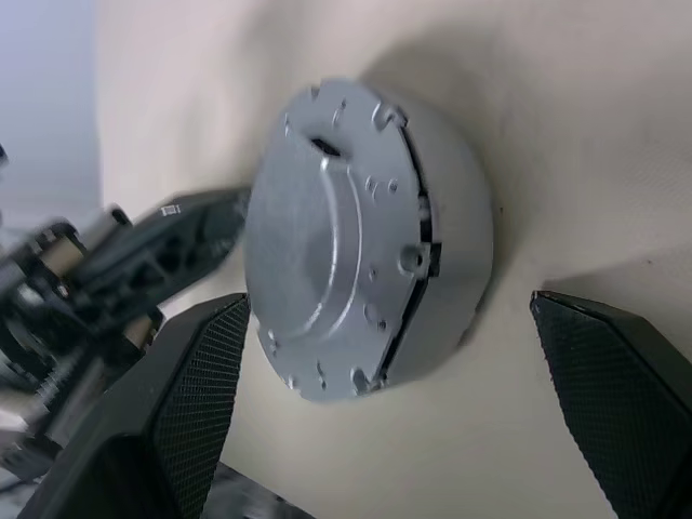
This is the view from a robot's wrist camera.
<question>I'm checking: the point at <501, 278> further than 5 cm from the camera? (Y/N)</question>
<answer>Y</answer>
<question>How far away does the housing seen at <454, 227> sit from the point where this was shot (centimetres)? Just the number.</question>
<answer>8.9</answer>
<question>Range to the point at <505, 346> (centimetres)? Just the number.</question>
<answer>10.6</answer>
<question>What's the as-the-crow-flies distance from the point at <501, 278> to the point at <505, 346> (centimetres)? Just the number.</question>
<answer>1.7</answer>
